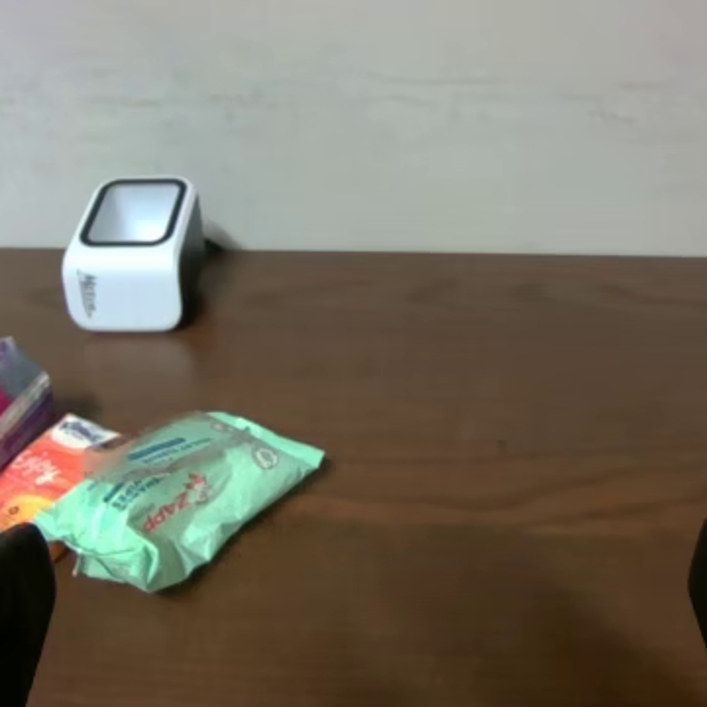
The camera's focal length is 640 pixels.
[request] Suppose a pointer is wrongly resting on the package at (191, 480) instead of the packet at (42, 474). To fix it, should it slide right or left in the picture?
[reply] left
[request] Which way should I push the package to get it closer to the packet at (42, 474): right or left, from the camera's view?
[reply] left
